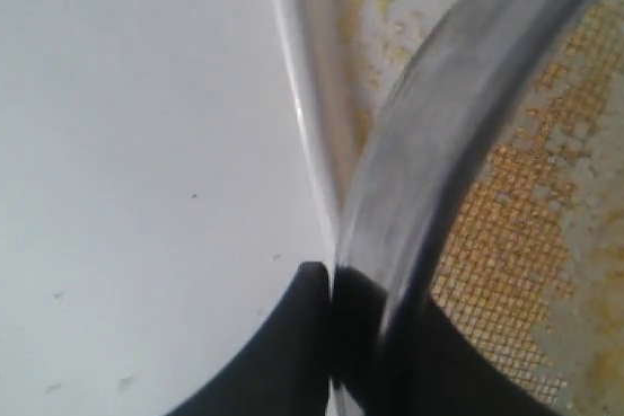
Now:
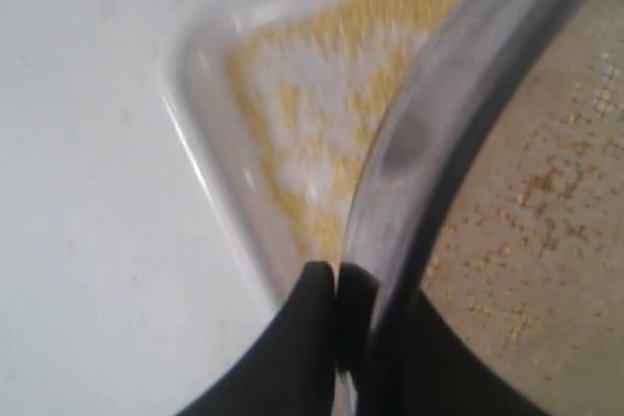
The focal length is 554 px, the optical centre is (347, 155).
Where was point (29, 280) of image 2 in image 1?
[100, 179]
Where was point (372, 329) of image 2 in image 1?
on the gripper
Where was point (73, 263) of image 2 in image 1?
[150, 167]
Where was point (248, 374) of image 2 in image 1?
on the gripper
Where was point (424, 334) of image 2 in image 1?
on the gripper
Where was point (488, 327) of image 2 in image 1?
out of view
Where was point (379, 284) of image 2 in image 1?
on the gripper
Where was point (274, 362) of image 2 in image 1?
on the gripper
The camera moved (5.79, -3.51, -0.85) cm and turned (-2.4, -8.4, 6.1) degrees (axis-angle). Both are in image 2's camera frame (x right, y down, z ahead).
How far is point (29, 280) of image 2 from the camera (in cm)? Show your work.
Match in image 1: (100, 179)
Lens distortion: small
With the camera's turn undone = (100, 179) rotated by (2.4, 8.4, -6.1) degrees = (195, 176)
Disparity in x = 195 − 29 = 166 px
Pixels from centre = 195 − 347 = -152 px
Depth = (focal length × move right − pixels from centre × move ahead) / disparity = (554 × 5.79 − (-152) × (-0.85)) / 166 = (3207.66 − 129.2) / 166 = 3078.46 / 166 = 18.5 cm
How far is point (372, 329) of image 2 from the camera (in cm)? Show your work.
Match in image 1: it moves with the camera, so can't triangulate
Estimated depth ≈ 9.1 cm
